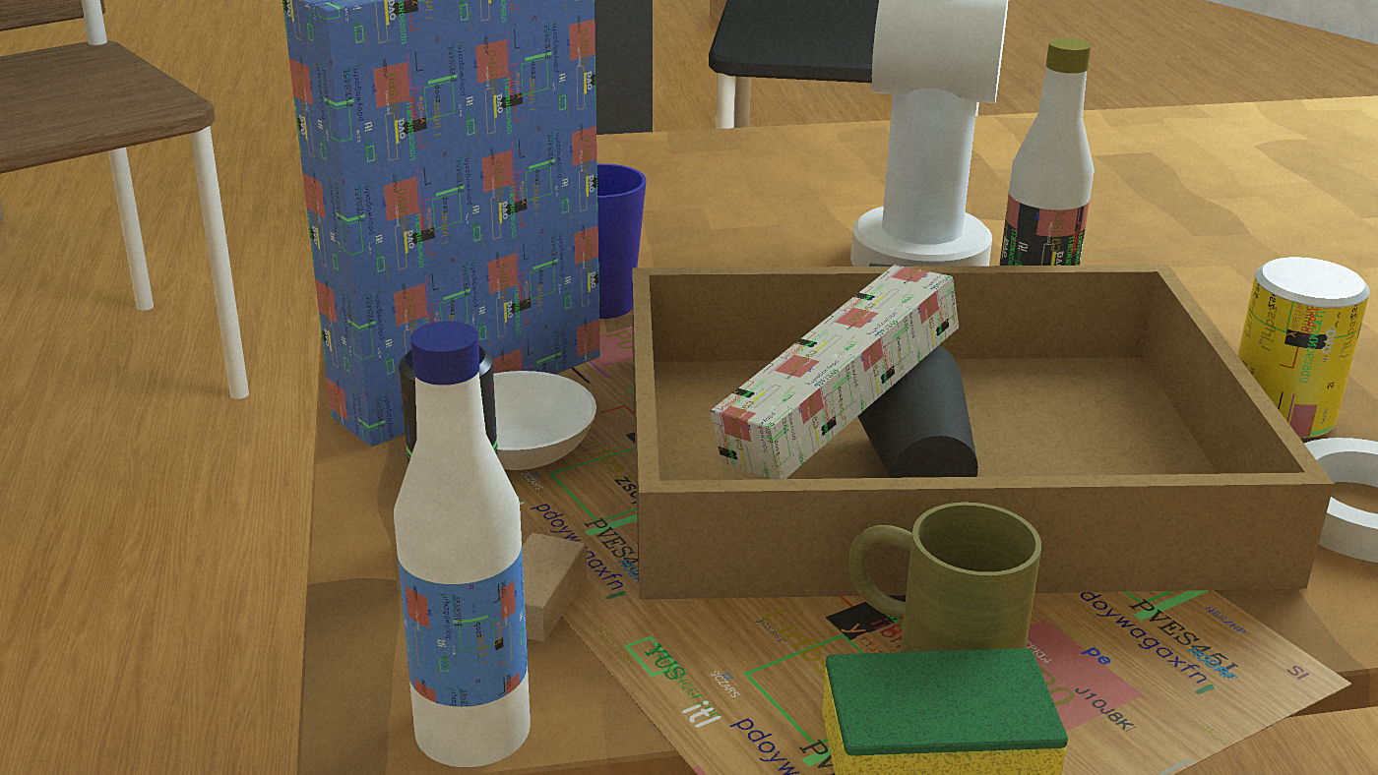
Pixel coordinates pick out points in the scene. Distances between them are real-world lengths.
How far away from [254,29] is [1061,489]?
359.0 cm

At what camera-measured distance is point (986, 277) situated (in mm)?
1124

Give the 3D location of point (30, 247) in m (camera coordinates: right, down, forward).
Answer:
(-1.214, -0.258, 2.812)

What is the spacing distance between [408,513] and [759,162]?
2.887ft

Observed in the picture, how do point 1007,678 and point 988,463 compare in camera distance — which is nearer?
point 1007,678

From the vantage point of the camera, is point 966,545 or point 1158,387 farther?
point 1158,387

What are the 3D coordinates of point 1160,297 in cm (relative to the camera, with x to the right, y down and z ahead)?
(34.7, -6.6, 112.2)

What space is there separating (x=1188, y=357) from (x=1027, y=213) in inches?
6.34

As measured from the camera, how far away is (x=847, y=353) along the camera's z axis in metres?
0.938

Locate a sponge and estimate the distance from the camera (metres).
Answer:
(941, 714), 0.754 metres

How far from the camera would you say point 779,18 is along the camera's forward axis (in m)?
2.552

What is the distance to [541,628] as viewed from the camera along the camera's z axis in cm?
85.5

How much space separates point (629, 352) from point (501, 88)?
249 mm

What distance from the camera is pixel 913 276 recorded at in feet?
3.297

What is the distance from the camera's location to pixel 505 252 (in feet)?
3.460

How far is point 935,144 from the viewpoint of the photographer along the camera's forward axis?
122.3cm

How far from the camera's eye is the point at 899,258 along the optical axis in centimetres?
125.1

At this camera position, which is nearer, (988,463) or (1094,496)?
(1094,496)

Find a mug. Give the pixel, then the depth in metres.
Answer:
(954, 593), 0.794 metres
